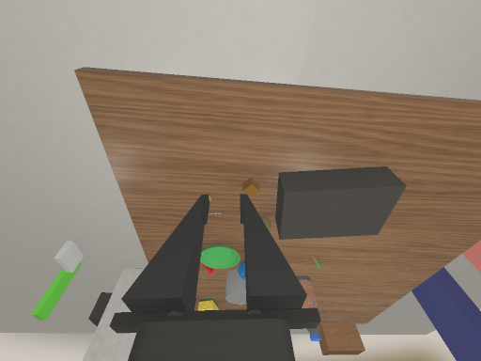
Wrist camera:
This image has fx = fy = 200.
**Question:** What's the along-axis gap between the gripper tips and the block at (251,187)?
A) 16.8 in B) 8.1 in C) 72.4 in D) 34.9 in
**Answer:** B

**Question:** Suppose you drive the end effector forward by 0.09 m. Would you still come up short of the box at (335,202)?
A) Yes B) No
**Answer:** A

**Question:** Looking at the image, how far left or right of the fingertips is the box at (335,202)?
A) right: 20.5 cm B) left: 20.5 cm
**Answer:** A

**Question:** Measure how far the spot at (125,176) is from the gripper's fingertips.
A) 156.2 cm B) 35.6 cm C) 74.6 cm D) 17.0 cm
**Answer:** B

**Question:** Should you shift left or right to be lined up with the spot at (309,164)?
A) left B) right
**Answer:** B

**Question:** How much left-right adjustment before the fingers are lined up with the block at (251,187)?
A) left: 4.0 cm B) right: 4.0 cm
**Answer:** B

